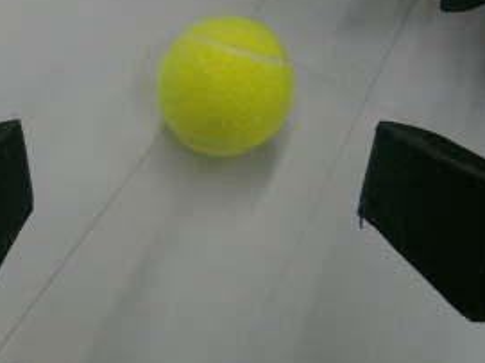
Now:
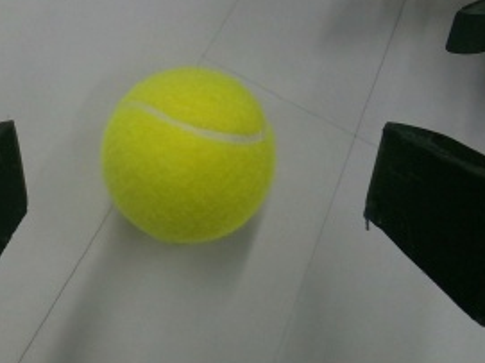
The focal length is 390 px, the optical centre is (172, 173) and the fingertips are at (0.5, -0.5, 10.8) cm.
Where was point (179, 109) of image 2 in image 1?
[221, 36]
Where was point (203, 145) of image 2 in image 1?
[237, 59]
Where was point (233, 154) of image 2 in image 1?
[260, 68]
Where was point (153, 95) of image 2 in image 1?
[201, 29]
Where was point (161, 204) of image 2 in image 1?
[204, 104]
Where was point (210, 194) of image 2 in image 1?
[241, 96]
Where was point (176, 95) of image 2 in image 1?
[218, 27]
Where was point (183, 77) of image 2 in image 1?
[224, 19]
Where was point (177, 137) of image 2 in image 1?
[218, 53]
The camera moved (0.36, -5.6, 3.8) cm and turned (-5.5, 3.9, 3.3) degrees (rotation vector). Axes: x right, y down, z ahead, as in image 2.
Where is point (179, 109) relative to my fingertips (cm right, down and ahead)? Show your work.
Same point in image 1: (221, 36)
Lens distortion: small
Corrected for the turn = (221, 36) rotated by (5.5, -3.9, -3.3) degrees = (186, -9)
Disparity in y = -9 − 109 = -118 px
Pixels from centre = -9 − 173 = -182 px
Depth = (focal length × move down − pixels from centre × move ahead) ÷ disparity = (390 × (-5.6) − (-182) × 3.8) ÷ (-118) = (-2184 − (-691.6)) ÷ (-118) = -1492.4 ÷ (-118) = 12.6 cm
Right of the camera = (x − centre x) × depth ÷ focal length = (179 − 172) × 12.6 ÷ 390 = 0.2 cm
Down from the camera = (y − centre y) × depth ÷ focal length = (109 − 173) × 12.6 ÷ 390 = -2.1 cm
Offset = (right, down, depth) − fingertips = (0.2, -2.1, 12.6) − (0.5, -0.5, 10.8) = (-0.3, -1.6, 1.8) cm
If I closed now, would that point be between the fingertips? no
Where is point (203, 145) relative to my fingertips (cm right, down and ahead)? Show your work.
Same point in image 1: (237, 59)
Lens distortion: small
Corrected for the turn = (237, 59) rotated by (5.5, -3.9, -3.3) degrees = (204, 15)
Disparity in y = 15 − 145 = -130 px
Pixels from centre = 15 − 173 = -158 px
Depth = (focal length × move down − pixels from centre × move ahead) ÷ disparity = (390 × (-5.6) − (-158) × 3.8) ÷ (-130) = (-2184 − (-600.4)) ÷ (-130) = -1583.6 ÷ (-130) = 12.2 cm
Right of the camera = (x − centre x) × depth ÷ focal length = (203 − 172) × 12.2 ÷ 390 = 1.0 cm
Down from the camera = (y − centre y) × depth ÷ focal length = (145 − 173) × 12.2 ÷ 390 = -0.9 cm
Offset = (right, down, depth) − fingertips = (1.0, -0.9, 12.2) − (0.5, -0.5, 10.8) = (0.5, -0.4, 1.4) cm
If I closed now, would that point be between the fingertips? maybe
